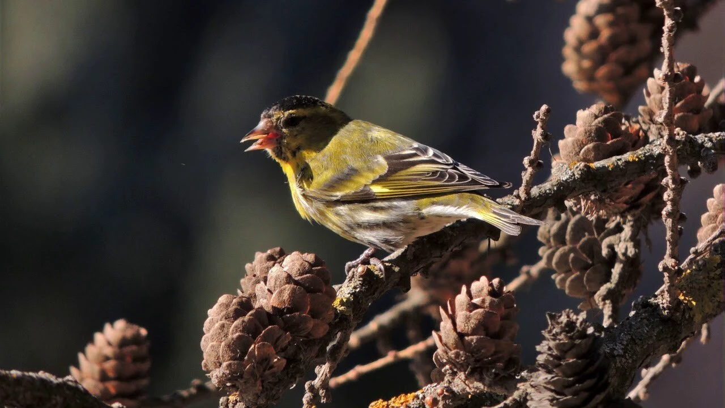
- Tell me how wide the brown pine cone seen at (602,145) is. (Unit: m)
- Probably around 0.03 m.
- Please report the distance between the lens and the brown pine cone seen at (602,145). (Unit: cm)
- It's roughly 37 cm from the lens.
